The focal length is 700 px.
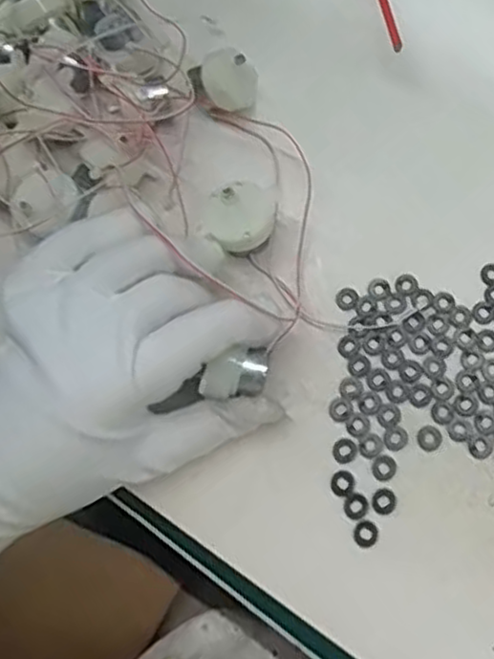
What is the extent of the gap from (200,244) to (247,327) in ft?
0.17

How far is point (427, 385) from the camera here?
1.027ft

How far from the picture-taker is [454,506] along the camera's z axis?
296 mm

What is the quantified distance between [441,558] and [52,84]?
298 mm

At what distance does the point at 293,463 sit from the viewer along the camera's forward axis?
319 millimetres

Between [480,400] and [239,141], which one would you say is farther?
[239,141]

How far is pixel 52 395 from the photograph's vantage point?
297 millimetres

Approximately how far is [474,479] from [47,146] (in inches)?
10.99

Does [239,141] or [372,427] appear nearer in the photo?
[372,427]

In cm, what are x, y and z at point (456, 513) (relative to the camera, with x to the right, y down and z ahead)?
(8.8, 7.5, 29.6)

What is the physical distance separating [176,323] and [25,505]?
8.8 centimetres

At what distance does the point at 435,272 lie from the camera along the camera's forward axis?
32.3 cm

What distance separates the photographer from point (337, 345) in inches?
12.99

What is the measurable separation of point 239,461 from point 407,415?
0.249 ft

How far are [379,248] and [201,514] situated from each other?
0.465 ft

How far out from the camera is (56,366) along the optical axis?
297mm

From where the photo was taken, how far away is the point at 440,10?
0.35 metres

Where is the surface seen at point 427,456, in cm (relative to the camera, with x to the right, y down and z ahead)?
(7.9, 5.4, 30.5)

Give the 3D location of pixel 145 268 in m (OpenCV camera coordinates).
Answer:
(-0.040, -0.027, 0.308)

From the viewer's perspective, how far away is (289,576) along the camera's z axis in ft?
1.02
